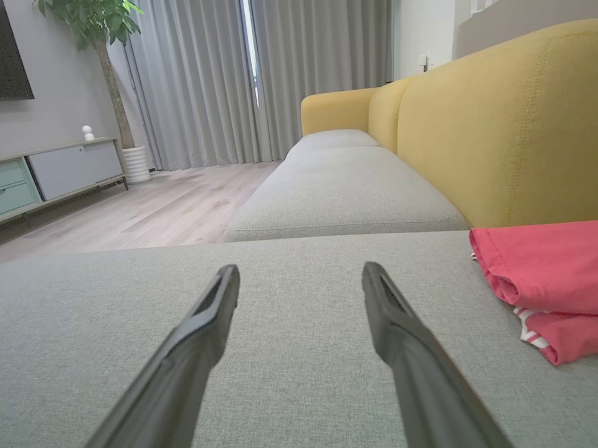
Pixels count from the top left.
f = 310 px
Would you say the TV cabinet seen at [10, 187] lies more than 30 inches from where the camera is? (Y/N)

Y

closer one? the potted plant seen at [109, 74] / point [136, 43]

potted plant seen at [109, 74]

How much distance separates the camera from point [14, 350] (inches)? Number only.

11.1

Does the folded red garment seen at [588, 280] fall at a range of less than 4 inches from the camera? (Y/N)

N

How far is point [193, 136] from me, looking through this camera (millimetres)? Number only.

3814

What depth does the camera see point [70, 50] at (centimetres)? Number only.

279.9

